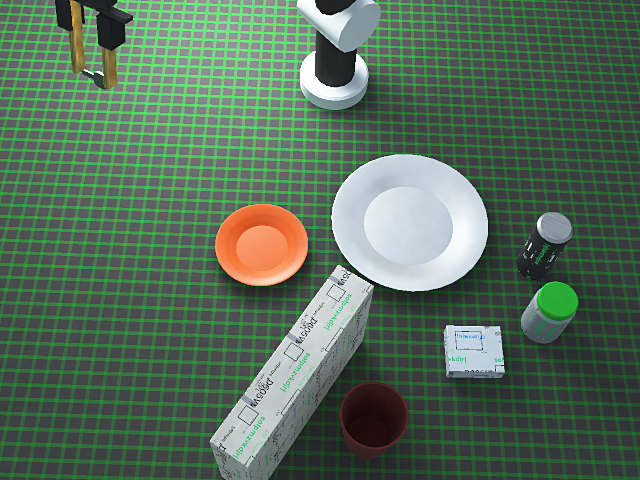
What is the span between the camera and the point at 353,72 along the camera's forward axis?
1.44 m

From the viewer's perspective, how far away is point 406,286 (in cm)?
127.8

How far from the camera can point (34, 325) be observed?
1250mm

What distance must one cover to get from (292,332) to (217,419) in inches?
9.17

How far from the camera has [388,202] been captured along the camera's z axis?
53.78 inches

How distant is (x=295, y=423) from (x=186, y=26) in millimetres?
806

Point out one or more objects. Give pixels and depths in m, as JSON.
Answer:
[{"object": "plate", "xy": [409, 222], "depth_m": 1.349}, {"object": "box", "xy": [474, 352], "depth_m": 1.221}]

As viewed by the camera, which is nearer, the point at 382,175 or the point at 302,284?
the point at 302,284

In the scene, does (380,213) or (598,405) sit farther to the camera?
(380,213)

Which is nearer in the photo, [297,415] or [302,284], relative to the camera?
[297,415]

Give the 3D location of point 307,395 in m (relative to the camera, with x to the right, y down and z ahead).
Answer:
(-0.016, 0.202, 1.070)

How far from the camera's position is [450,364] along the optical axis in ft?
3.97

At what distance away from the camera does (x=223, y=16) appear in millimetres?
1551

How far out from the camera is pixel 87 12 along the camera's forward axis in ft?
5.07

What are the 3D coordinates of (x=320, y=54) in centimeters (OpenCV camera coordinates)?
(0.1, -31.1, 137.8)

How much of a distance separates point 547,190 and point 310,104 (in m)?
0.44

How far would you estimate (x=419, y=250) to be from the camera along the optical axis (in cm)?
132.6

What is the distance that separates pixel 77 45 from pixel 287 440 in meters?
0.58
